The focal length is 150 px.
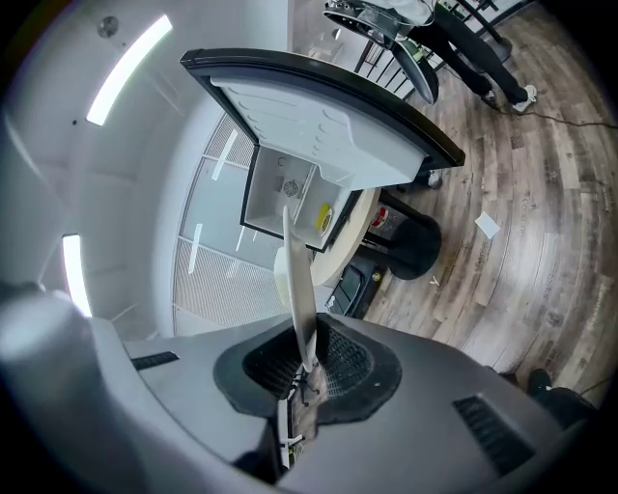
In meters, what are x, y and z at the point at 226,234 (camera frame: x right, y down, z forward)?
(-1.039, -0.109, 1.652)

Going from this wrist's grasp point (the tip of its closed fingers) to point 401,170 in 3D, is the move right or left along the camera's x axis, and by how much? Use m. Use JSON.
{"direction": "right", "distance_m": 0.152}

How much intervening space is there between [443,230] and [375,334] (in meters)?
1.17

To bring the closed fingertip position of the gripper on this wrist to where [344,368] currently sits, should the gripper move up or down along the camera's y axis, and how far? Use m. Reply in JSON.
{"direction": "down", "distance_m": 0.024}

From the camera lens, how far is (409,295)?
3.102 ft

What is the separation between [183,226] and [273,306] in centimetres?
163.4

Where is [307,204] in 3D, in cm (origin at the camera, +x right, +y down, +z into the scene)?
(-1.9, -23.3, 83.8)

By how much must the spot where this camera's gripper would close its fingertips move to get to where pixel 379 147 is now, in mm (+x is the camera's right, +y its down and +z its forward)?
(111, -198, 77)

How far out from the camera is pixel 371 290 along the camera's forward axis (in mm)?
1320

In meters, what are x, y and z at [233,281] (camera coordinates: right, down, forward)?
(-1.019, 0.494, 1.754)

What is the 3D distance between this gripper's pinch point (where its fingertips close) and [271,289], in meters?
1.86

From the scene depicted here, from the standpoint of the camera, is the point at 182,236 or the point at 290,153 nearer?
the point at 290,153

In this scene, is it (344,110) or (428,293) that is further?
(428,293)

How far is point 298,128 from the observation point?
0.29 m

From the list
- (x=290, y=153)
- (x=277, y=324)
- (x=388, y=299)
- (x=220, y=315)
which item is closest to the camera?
(x=277, y=324)

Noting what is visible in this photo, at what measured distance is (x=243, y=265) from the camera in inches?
68.06

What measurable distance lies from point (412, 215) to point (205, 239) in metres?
2.24

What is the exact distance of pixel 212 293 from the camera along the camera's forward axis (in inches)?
69.34

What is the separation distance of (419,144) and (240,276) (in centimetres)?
199.4

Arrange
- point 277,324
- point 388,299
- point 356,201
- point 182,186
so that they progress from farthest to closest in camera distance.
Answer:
point 182,186
point 388,299
point 356,201
point 277,324

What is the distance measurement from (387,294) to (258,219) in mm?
1203

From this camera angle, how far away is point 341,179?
18.97 inches

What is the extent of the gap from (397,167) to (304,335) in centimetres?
25.5

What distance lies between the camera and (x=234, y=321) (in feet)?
6.09

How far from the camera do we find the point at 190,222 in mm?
1586

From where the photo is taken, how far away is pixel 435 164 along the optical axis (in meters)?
0.18

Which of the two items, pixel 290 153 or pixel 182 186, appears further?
pixel 182 186
